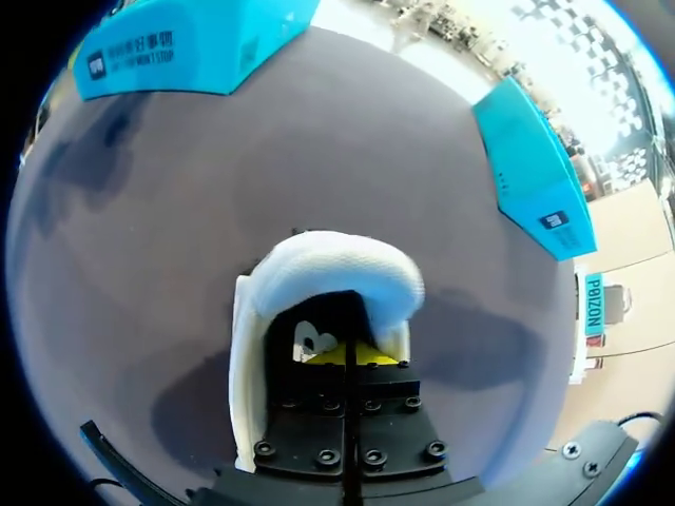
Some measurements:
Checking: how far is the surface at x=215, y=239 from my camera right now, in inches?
5.6 in

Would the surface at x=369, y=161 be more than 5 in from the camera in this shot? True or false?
True

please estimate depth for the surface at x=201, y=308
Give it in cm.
12.9 cm

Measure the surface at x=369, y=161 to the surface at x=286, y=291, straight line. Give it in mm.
192 mm

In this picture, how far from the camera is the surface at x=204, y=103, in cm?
15.3 cm

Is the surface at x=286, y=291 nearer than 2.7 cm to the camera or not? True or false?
False

